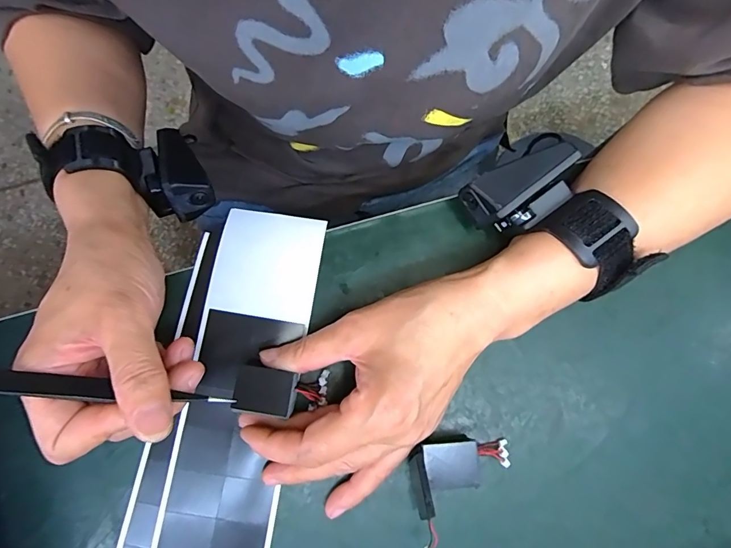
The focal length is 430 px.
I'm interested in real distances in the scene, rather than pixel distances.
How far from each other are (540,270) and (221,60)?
21.4cm

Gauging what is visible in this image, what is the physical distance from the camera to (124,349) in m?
0.191

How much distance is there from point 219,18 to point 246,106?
0.205 ft

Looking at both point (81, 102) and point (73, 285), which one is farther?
point (81, 102)

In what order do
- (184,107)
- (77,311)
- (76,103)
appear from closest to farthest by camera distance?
1. (77,311)
2. (76,103)
3. (184,107)

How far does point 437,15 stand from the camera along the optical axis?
0.710ft

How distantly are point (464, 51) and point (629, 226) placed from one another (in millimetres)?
127

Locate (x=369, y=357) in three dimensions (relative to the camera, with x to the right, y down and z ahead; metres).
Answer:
(0.001, 0.043, 0.221)

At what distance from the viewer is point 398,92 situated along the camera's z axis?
0.261 meters

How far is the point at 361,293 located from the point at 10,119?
1222 millimetres

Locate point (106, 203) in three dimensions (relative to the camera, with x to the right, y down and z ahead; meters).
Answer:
(-0.143, -0.039, 0.228)

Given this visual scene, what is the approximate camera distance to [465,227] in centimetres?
28.8

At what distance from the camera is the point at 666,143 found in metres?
0.240

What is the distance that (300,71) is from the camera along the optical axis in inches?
9.70

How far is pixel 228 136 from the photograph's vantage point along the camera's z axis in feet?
1.335

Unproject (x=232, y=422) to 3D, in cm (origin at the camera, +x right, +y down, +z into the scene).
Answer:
(-7.9, 8.8, 24.7)

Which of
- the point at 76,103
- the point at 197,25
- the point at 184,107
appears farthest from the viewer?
the point at 184,107

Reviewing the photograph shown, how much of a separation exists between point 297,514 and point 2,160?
1.202m

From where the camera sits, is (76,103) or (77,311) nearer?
(77,311)

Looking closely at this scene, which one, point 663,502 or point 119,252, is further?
point 663,502

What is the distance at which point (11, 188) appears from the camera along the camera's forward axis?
3.245 ft

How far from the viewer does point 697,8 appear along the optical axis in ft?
0.770

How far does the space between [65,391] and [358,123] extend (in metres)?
0.229
